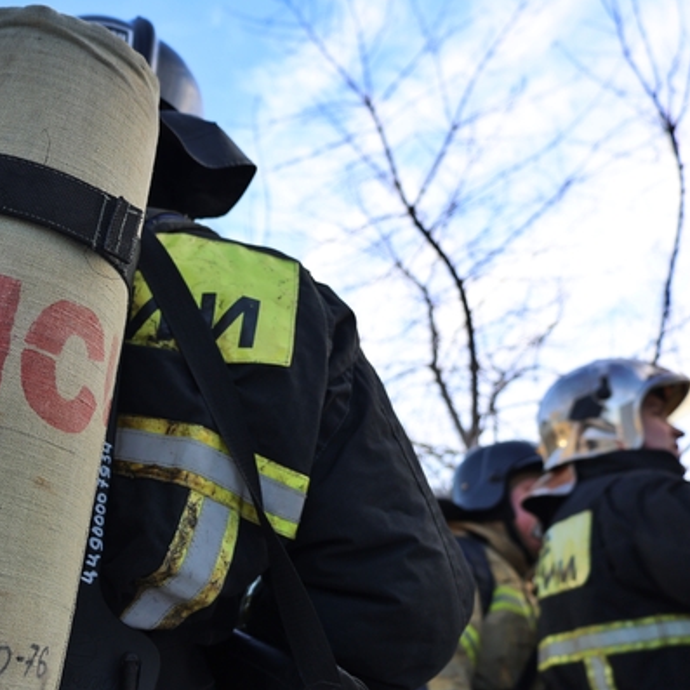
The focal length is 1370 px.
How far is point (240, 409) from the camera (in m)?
1.07
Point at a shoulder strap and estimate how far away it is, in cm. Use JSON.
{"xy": [244, 459], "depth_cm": 104.7}
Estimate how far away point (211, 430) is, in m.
1.06
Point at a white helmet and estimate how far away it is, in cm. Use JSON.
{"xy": [609, 407], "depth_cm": 226.7}
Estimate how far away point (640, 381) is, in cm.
227.6
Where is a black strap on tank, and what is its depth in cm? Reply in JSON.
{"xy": [9, 200], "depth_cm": 95.4}
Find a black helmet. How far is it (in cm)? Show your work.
Position in the image: (185, 132)
Endpoints: (134, 19), (221, 214)
Span in the image = √((221 - 134)² + (214 - 19)²) = 214 px
Real span ≈ 20.7 cm
Distance from the camera = focal length × real span / span in the image = 1370 × 20.7 / 214 = 132.5 cm
